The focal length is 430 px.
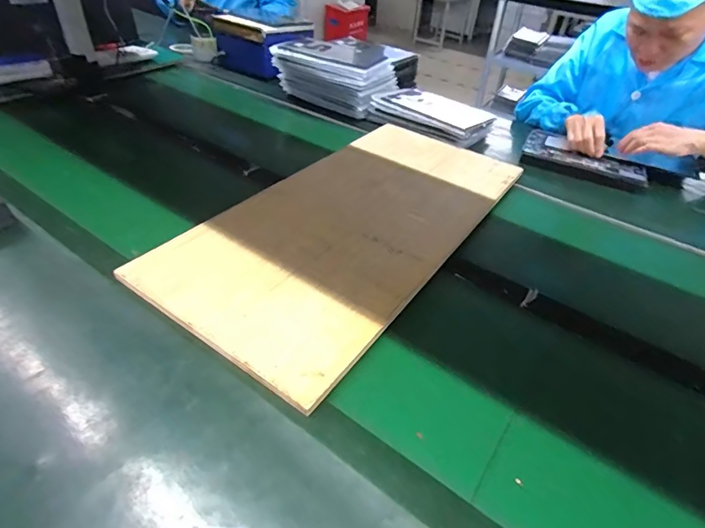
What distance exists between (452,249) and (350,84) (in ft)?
1.872

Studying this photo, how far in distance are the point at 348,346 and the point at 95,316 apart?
0.325 m

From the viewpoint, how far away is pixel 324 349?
0.505 meters

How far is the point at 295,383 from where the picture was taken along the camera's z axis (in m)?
0.468

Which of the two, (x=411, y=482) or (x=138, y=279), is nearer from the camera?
(x=411, y=482)

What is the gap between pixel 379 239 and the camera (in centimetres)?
68.0

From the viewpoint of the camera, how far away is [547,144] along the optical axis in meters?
1.018

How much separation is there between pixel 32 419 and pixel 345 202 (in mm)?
514

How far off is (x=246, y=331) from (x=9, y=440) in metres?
0.254

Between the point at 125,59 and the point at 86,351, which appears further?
the point at 125,59

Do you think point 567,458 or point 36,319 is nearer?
point 567,458

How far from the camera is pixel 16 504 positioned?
0.394 m

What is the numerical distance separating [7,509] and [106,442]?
89mm

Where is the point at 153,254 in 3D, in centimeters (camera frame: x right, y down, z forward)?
(-28.8, -1.4, 61.5)

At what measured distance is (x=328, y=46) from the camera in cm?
113.4

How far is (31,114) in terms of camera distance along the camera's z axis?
1103 mm

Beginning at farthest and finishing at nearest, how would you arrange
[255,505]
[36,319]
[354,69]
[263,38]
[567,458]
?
[263,38] > [354,69] > [36,319] > [567,458] > [255,505]

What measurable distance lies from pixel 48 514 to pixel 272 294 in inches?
12.30

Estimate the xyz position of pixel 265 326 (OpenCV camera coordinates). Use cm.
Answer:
(-10.8, 7.7, 53.0)

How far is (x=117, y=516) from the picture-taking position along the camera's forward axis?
0.382 metres

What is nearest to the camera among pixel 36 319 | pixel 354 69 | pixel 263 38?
pixel 36 319

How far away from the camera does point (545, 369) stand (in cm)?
56.2

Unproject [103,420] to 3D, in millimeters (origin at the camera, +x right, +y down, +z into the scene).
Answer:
(-265, 167, 455)
